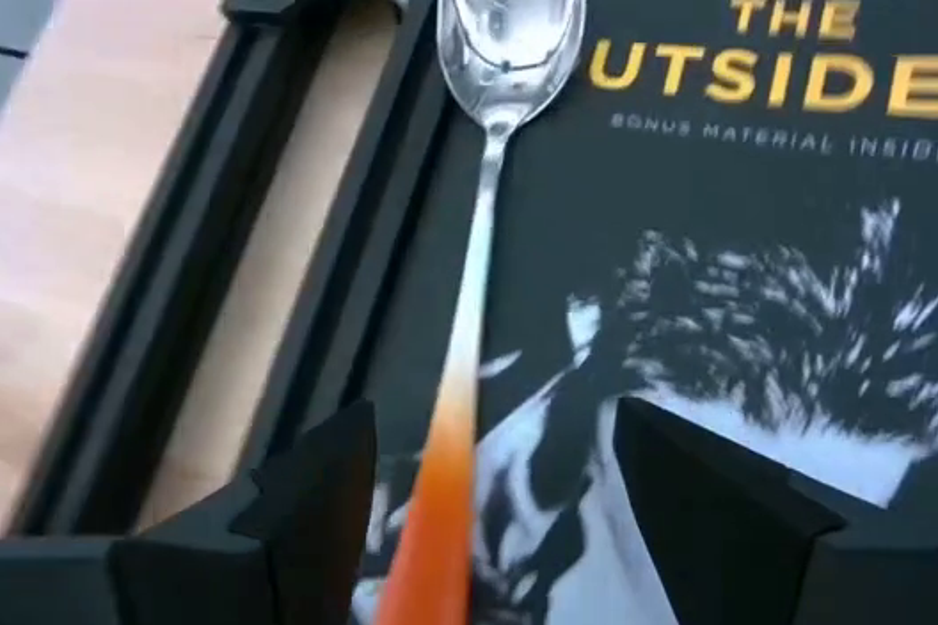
* **side offset from the fingertips to the black frame rail @ (206, 304):** left: 66 millimeters
* **the orange handle @ (436, 480) in-plane end effector correction:** left: 11 millimeters, down: 11 millimeters
* **left or right from the fingertips to the dark book @ (757, 267):** right
